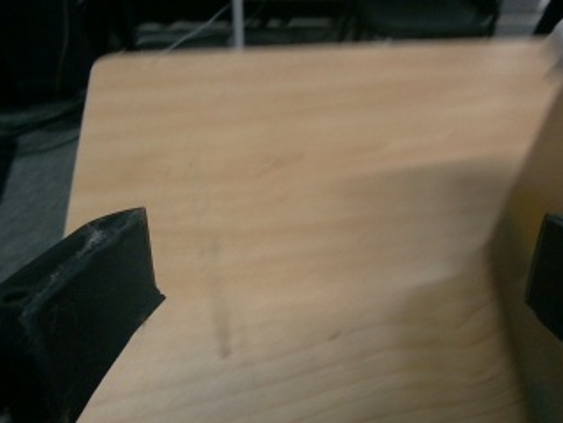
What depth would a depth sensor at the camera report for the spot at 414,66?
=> Roughly 41.9 centimetres.
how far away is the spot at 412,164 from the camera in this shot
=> Roughly 30.5 centimetres.
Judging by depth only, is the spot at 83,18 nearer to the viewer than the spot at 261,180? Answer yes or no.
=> No.
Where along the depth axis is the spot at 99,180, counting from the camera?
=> Roughly 27.9 centimetres.
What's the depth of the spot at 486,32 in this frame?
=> Roughly 110.8 centimetres.
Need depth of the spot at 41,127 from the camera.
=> Roughly 141.6 centimetres.
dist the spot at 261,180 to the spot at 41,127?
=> Roughly 143.6 centimetres.
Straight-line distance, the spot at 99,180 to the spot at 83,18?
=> Roughly 142.2 centimetres.
